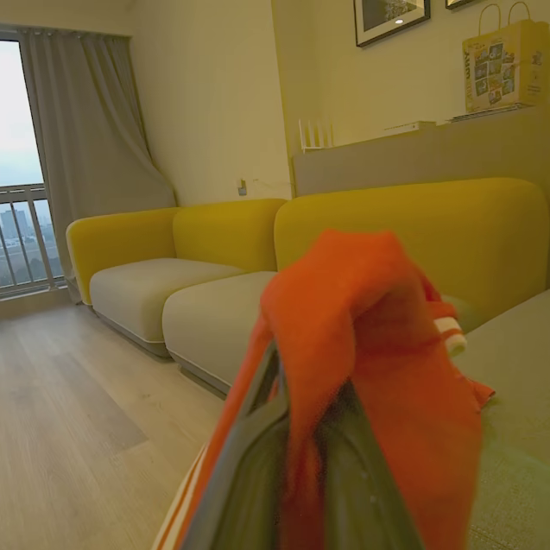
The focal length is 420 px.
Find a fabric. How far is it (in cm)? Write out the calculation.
Pixel: (102, 175)
Edges: (41, 161), (145, 140)
Apparent size = sqrt((145 - 41)**2 + (161 - 140)**2) = 106 px
Actual size ~ 78.7 cm
Depth = focal length * actual size / apparent size = 420 * 78.7 / 106 = 311.8 cm
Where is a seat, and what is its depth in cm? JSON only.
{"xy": [132, 287], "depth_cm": 200.9}
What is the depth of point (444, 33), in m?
1.79
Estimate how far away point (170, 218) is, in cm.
288.5
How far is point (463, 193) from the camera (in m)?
1.29
